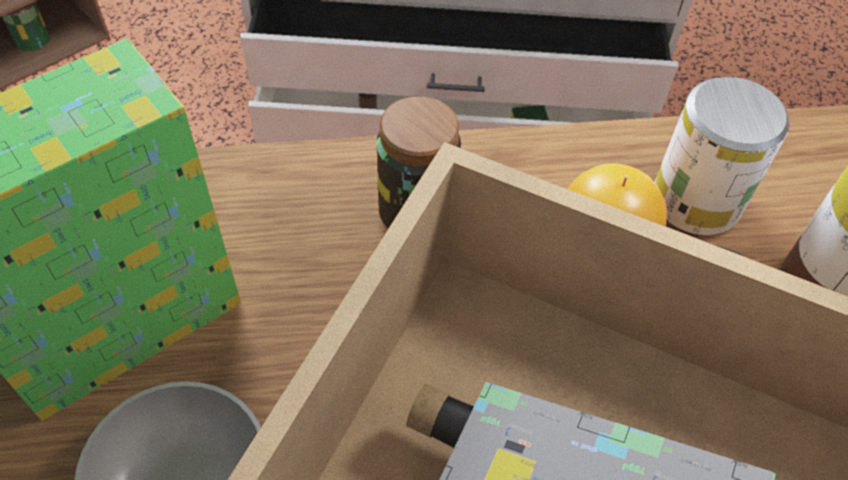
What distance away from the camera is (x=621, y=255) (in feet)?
1.814

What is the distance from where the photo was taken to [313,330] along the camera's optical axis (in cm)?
61.9

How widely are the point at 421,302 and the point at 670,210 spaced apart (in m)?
0.215

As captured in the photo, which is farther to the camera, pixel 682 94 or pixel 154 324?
pixel 682 94

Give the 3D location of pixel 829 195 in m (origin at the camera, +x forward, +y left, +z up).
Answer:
(0.588, -0.284, 0.031)

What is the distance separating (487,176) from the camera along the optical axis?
1.819 feet

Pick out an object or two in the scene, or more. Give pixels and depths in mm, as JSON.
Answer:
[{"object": "box", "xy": [101, 228], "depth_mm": 483}]

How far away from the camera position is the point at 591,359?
23.94 inches

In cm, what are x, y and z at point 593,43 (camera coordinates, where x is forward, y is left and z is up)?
(169.0, -34.2, 39.6)

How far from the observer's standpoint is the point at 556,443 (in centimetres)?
48.7

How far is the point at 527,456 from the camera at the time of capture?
486 millimetres

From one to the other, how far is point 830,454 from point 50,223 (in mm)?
517

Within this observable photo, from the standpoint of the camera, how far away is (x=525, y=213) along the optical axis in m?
0.566

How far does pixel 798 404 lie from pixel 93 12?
5.750 ft

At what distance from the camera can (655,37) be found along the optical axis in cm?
164.9

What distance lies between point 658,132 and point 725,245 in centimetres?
12.6

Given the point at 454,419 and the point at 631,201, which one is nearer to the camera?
the point at 454,419

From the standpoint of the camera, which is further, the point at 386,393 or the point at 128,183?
the point at 386,393
